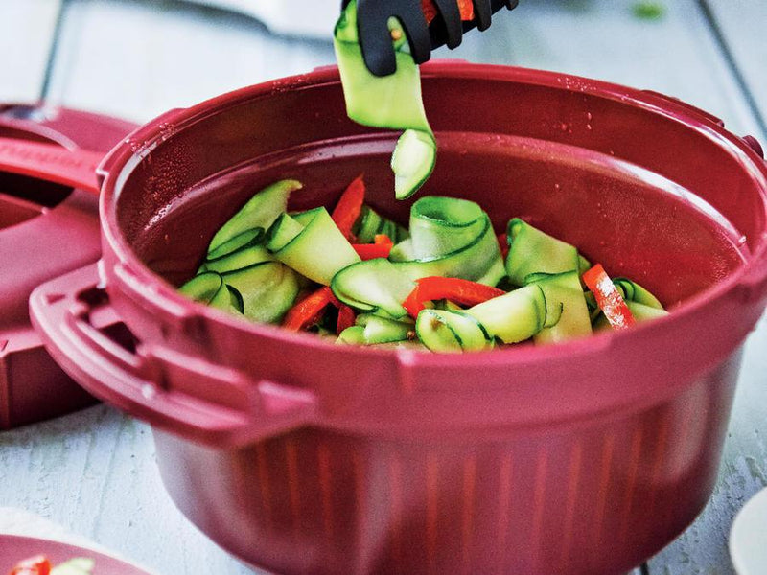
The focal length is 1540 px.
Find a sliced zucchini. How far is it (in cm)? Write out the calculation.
Location: (450, 242)
Endpoints: (410, 232), (500, 255)
Apparent size = √((500 − 410)² + (255 − 232)²) = 93 px
Real size ≈ 3.6 cm
Distance from the camera = focal length × real size ÷ apparent size = 1540 × 3.6 ÷ 93 = 59.6 cm
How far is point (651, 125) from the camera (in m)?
0.584
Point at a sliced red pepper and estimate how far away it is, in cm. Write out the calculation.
Location: (448, 292)
Endpoints: (406, 298), (504, 291)
Apparent size = √((504 − 406)² + (298 − 291)²) = 98 px
Real size ≈ 3.7 cm
Distance from the camera = focal length × real size ÷ apparent size = 1540 × 3.7 ÷ 98 = 58.1 cm
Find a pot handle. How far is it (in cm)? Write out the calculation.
Location: (158, 372)
Endpoints: (30, 307), (308, 424)
Apparent size = √((308 − 30)² + (424 − 307)²) = 302 px
Real size ≈ 9.0 cm
Distance from the camera = focal length × real size ÷ apparent size = 1540 × 9.0 ÷ 302 = 45.9 cm
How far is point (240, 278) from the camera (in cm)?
59.1
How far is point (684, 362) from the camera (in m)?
0.465
